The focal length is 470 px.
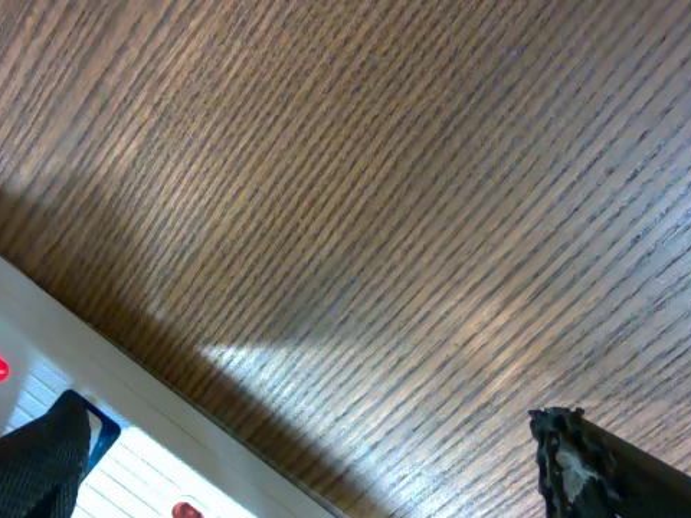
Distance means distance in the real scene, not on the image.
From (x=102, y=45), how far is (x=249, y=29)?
34mm

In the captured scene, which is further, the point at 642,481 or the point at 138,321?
the point at 138,321

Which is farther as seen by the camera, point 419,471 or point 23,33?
point 419,471

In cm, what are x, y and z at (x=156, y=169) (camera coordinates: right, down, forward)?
(-4.4, -2.1, 10.6)

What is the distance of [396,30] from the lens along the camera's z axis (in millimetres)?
96

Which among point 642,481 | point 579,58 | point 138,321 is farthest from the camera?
point 138,321

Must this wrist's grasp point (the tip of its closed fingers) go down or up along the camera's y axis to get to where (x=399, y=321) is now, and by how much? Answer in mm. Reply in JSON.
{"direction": "up", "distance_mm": 20}

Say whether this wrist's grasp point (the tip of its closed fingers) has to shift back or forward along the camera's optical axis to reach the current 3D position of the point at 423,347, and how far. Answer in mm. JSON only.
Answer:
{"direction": "forward", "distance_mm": 18}

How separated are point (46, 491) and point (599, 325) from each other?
0.382 feet

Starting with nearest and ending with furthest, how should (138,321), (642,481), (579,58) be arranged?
(642,481) → (579,58) → (138,321)

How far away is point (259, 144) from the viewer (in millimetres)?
103

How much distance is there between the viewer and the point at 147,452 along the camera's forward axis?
0.335 feet

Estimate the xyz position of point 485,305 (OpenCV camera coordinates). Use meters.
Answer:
(0.032, 0.011, 0.109)

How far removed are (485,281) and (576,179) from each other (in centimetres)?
2.8

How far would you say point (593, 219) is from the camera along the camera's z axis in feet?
0.34

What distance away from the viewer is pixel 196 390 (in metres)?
0.12

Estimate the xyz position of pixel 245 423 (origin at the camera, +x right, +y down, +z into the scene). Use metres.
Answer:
(-0.026, 0.043, 0.120)

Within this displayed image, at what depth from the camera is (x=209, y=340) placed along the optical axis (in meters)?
0.12

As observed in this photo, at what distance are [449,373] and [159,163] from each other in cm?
8.5

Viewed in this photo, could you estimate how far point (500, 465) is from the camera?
119mm

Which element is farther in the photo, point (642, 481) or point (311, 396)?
point (311, 396)

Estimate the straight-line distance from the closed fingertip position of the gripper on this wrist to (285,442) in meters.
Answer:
0.03

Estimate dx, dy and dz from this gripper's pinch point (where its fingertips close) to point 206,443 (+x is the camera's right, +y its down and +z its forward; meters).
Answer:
(-0.027, 0.010, 0.017)

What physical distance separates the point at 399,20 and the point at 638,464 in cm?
8.8

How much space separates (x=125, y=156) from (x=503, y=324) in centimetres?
9.6

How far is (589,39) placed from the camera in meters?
0.09

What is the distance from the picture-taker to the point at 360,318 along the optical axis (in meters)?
0.11
